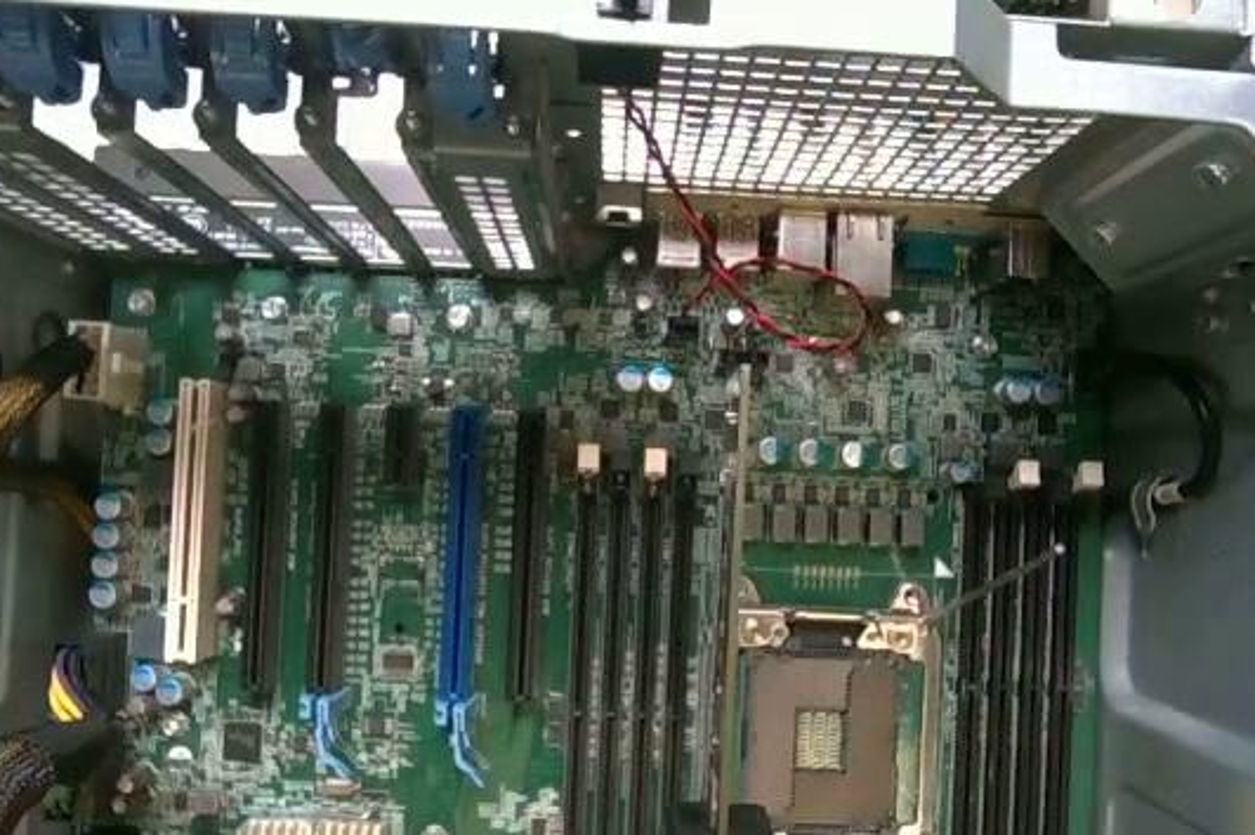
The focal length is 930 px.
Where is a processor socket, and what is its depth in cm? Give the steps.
Position in the image: (826, 727)
Endpoints: (818, 828), (825, 656)
Size in pixels = sqrt((825 - 818)**2 + (828 - 656)**2) = 172 px
Real size ~ 5.5 cm
Distance = focal length * real size / size in pixels = 930 * 5.5 / 172 = 29.7 cm
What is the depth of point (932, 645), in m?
0.300
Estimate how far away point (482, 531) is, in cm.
29.6
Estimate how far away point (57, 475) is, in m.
0.275
